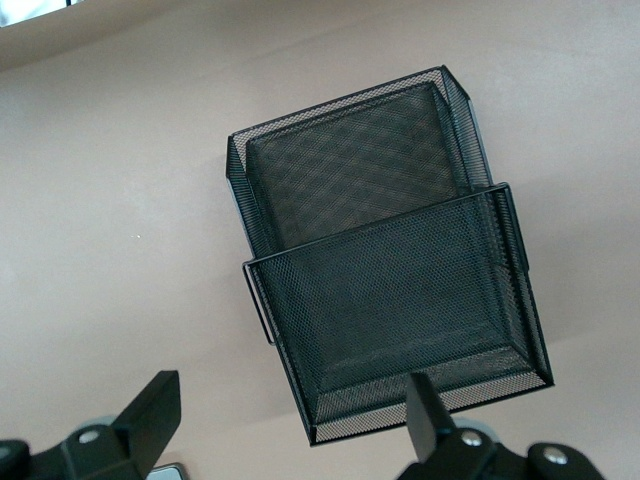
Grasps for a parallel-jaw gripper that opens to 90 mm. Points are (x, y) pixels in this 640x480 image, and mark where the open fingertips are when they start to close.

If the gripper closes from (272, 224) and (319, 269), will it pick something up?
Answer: Yes

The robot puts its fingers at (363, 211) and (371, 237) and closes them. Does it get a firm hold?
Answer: Yes

